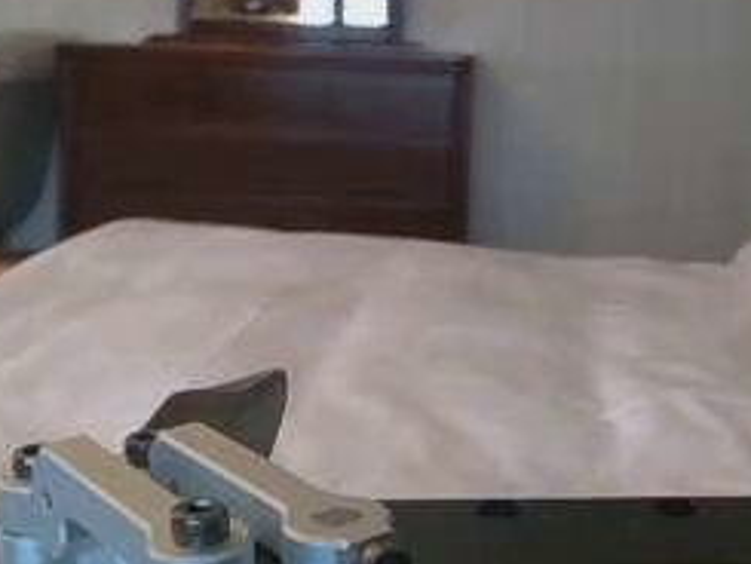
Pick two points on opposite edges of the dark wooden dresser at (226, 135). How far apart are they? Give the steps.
Real size ≈ 106.8 cm
Endpoints: (61, 133), (465, 140)
Size in pixels = √((465 − 61)² + (140 − 133)²) = 404 px
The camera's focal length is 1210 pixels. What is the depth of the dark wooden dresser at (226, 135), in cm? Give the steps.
Distance = focal length × real size ÷ size in pixels = 1210 × 106.8 ÷ 404 = 319.9 cm
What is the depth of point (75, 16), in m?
3.58
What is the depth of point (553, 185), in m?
3.63
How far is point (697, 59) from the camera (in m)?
3.61
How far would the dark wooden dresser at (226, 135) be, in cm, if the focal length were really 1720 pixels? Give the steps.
Distance = focal length × real size ÷ size in pixels = 1720 × 106.8 ÷ 404 = 454.7 cm
